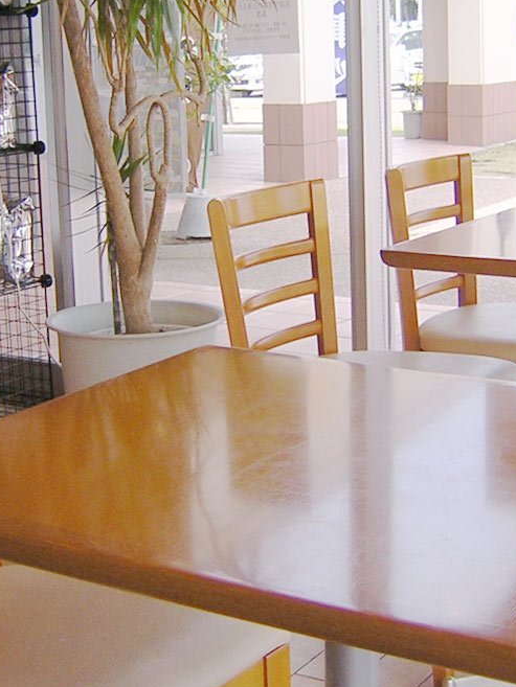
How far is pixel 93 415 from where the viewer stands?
157 centimetres

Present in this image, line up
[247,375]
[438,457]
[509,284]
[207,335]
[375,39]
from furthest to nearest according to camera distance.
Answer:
[509,284] → [375,39] → [207,335] → [247,375] → [438,457]

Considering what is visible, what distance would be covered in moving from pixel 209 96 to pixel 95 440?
2708mm

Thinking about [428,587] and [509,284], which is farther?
[509,284]

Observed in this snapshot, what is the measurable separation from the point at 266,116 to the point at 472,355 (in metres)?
1.68

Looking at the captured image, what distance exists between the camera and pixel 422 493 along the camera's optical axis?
124 centimetres

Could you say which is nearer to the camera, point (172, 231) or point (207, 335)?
point (207, 335)

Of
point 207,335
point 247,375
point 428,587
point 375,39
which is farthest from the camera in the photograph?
point 375,39

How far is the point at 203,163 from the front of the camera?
13.9ft

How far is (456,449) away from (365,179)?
2969 millimetres

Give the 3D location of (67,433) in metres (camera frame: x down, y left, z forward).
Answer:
(0.10, 0.21, 1.49)

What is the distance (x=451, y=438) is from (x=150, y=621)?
1.41ft

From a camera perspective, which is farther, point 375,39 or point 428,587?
point 375,39

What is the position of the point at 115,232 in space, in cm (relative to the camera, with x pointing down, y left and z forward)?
(-29, 38, 349)

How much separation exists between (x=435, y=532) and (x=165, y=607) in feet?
1.84

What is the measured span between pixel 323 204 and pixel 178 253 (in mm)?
1892

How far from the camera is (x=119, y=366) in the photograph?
3.42m

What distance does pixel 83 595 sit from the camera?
165 cm

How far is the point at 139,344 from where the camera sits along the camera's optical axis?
3389 mm

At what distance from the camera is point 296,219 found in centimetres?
570

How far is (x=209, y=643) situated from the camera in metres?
1.53

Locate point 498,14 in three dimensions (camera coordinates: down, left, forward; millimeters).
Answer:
(-1063, -778, 4189)

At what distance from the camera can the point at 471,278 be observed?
3.25 m
